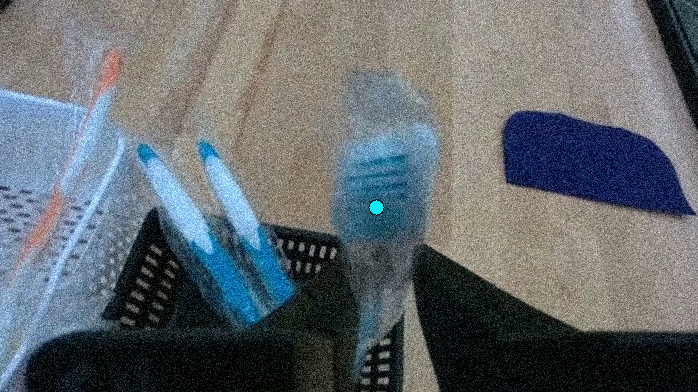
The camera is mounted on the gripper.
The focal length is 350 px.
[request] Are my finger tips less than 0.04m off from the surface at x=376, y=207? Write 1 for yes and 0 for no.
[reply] 1
